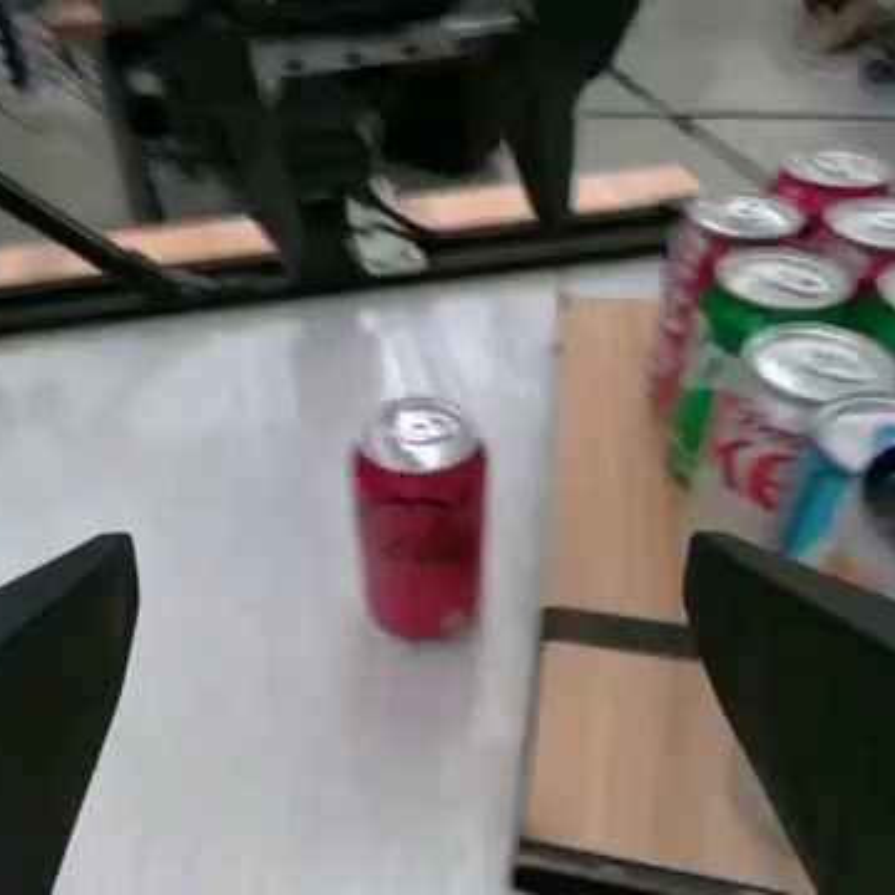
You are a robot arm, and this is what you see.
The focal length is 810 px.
<question>open gripper how much for the red can?</question>
<answer>Around 6.0 cm, I'd say.</answer>
<question>Compute the depth of the red can in camera coordinates.</question>
<answer>36.9 cm.</answer>
